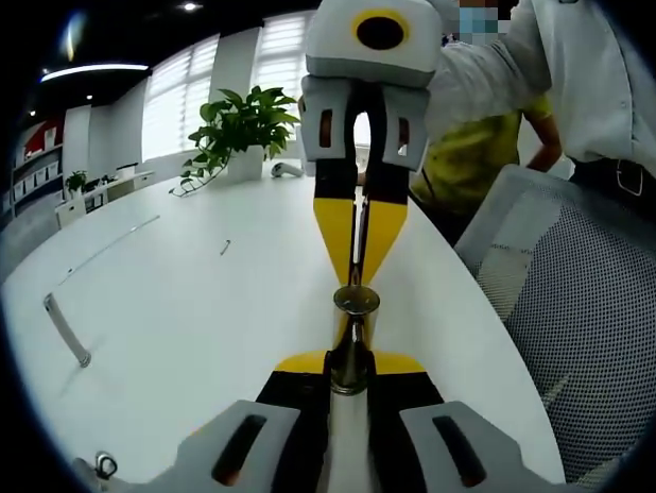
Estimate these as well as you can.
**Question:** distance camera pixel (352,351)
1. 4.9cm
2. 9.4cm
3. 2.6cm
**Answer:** 2

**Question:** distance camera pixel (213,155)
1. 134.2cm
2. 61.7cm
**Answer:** 2

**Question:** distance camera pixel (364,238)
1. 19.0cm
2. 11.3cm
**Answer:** 2

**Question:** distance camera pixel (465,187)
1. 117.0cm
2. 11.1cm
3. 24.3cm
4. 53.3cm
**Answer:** 4

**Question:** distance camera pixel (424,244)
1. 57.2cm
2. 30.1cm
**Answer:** 2

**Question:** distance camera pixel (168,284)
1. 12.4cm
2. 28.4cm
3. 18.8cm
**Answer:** 3

